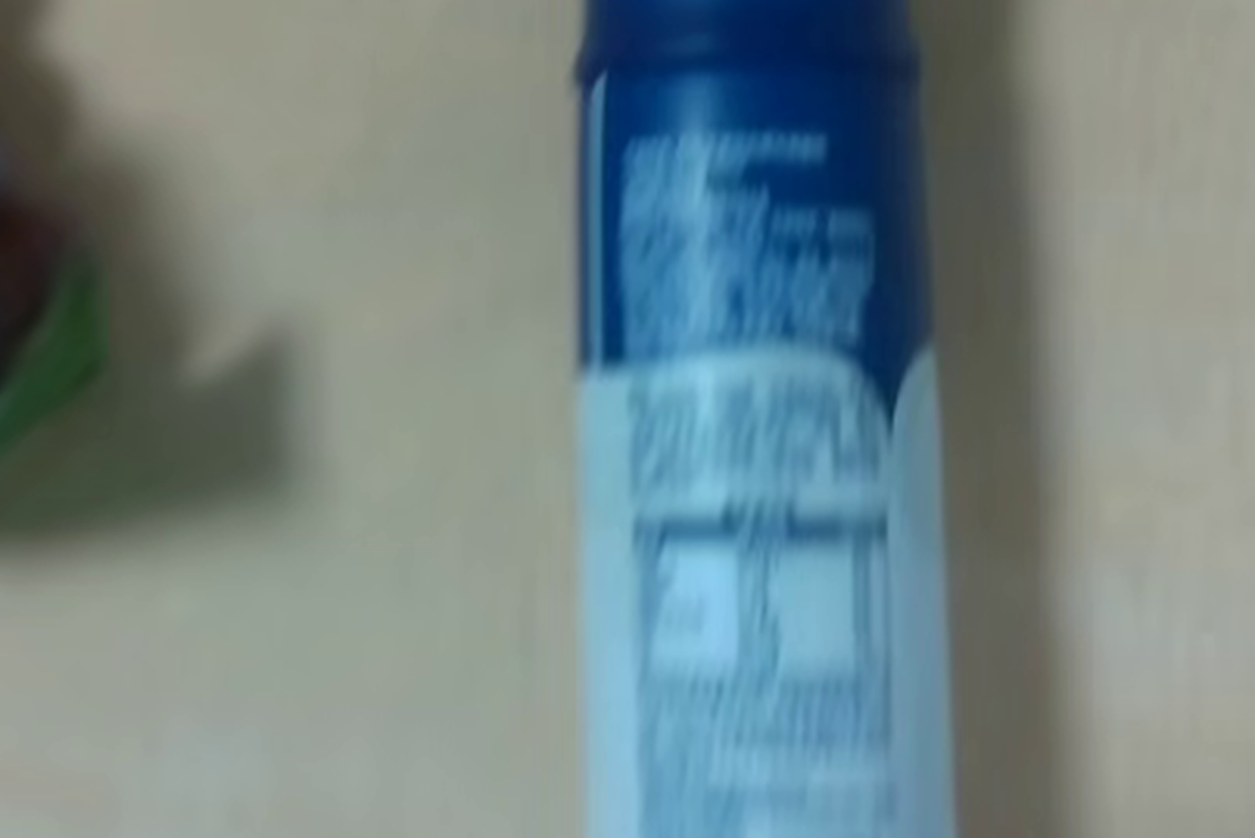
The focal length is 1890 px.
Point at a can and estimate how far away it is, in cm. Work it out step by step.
Pixel: (761, 459)
Endpoints: (579, 467), (937, 456)
Apparent size = √((937 - 579)² + (467 - 456)²) = 358 px
Physical size ≈ 4.6 cm
Distance from the camera = focal length × physical size / apparent size = 1890 × 4.6 / 358 = 24.3 cm
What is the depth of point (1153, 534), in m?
0.279
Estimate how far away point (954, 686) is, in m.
0.283
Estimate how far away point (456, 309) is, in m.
0.293
